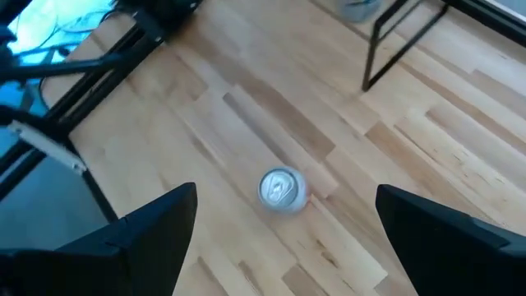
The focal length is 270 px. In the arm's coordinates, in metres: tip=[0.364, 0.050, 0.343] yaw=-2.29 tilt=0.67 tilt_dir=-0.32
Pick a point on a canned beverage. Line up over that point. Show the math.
Canned beverage: at (282, 189)
Where the gripper would land: (338, 209)
Gap right in the picture ≈ -0.062 m
Gap up in the picture ≈ 0.023 m
Picture right, in the arm's axes = (cos(yaw), sin(yaw)) = (cos(-2.29), sin(-2.29)) = (-0.659, -0.752)
Picture up, in the arm's axes = (-sin(yaw), cos(yaw)) = (0.752, -0.659)
Move = gap right × picture right + gap up × picture up = -0.062 × (-0.659, -0.752) + 0.023 × (0.752, -0.659) = (0.058, 0.031) m
Target = tip + move = (0.364, 0.050) + (0.058, 0.031) = (0.422, 0.081) m
Length of the move = √(0.058² + 0.031²) = 0.066 m
Lined up before the move (within 0.02 m)? 0.066 ≥ 0.02, so no
